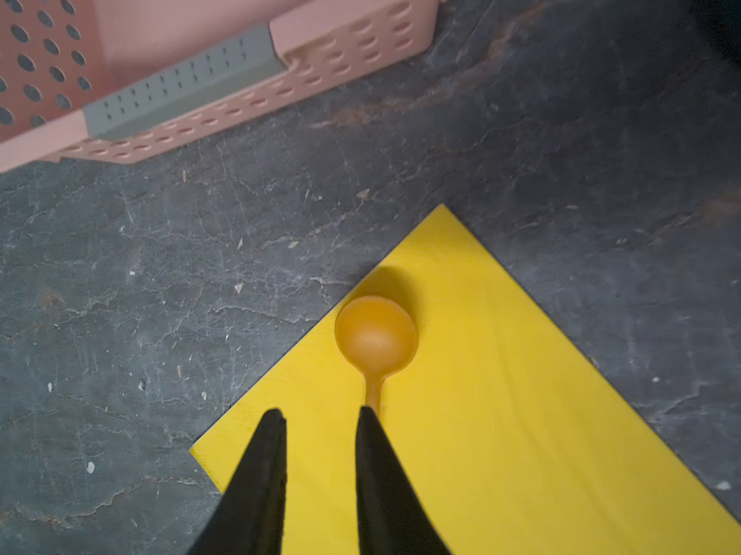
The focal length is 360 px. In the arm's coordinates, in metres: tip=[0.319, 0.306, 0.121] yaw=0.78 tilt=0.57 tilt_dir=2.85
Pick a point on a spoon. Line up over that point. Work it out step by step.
Spoon: at (375, 330)
Where the gripper would land: (368, 342)
Offset right in the image ≈ 0.003 m
Offset up in the image ≈ 0.006 m
Image right, in the arm's axes = (cos(yaw), sin(yaw)) = (cos(0.78), sin(0.78)) = (0.711, 0.703)
Image up, in the arm's axes = (-sin(yaw), cos(yaw)) = (-0.703, 0.711)
Move = offset right × image right + offset up × image up = 0.003 × (0.711, 0.703) + 0.006 × (-0.703, 0.711) = (-0.002, 0.006) m
Goal = tip + move = (0.319, 0.306) + (-0.002, 0.006) = (0.317, 0.312) m
Length of the move = √((-0.002)² + 0.006²) = 0.006 m
Lined up before the move (within 0.02 m)? 0.006 < 0.02, so yes
